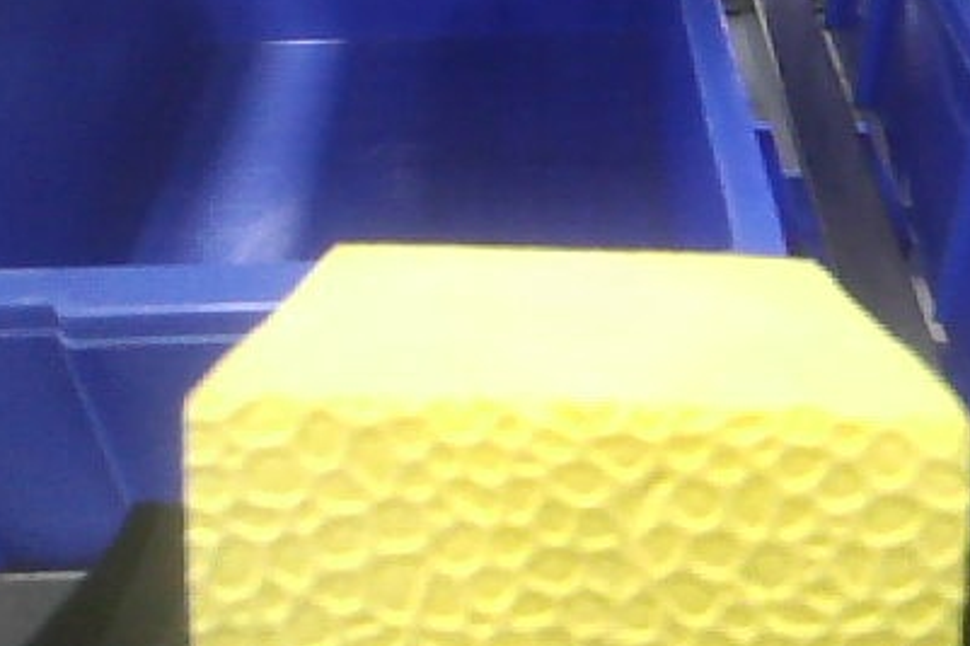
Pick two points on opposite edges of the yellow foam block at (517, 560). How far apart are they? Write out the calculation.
True size ≈ 5.4 cm
Opposite edges: (185, 560), (968, 560)
Size in the image = 968 - 185 = 783 px
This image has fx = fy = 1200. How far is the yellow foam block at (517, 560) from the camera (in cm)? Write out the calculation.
Depth = focal length * true size / size in the image = 1200 * 5.4 / 783 = 8.3 cm
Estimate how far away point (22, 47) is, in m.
0.583
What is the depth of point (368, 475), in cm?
8.0
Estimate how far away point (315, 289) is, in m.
0.100
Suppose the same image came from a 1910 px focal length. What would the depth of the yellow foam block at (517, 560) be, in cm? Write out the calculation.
Depth = focal length * true size / size in the image = 1910 * 5.4 / 783 = 13.2 cm
